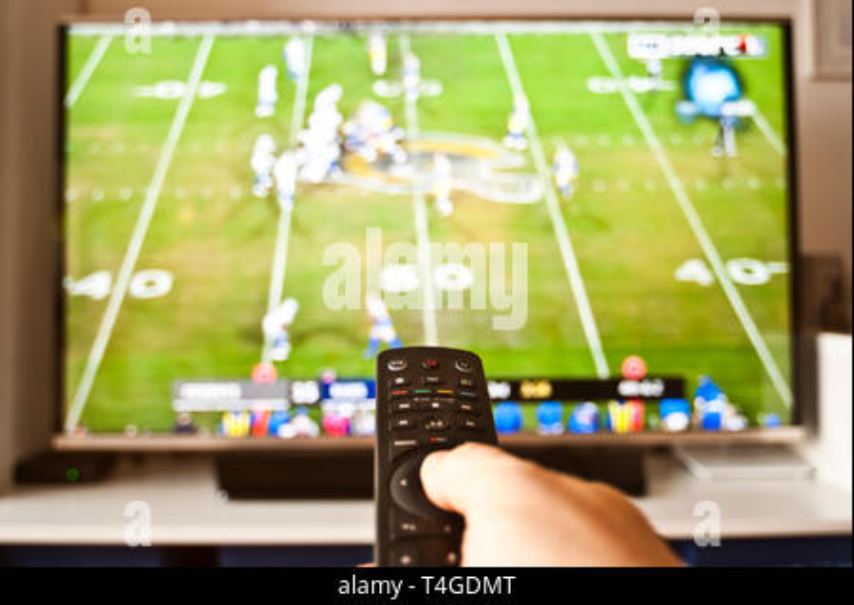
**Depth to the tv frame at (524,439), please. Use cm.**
166.2 centimeters, roughly.

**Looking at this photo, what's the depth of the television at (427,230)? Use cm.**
That's 167.8 centimeters.

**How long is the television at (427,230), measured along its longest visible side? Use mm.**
About 1093 millimeters.

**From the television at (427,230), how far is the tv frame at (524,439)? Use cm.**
Close to 34.1 centimeters.

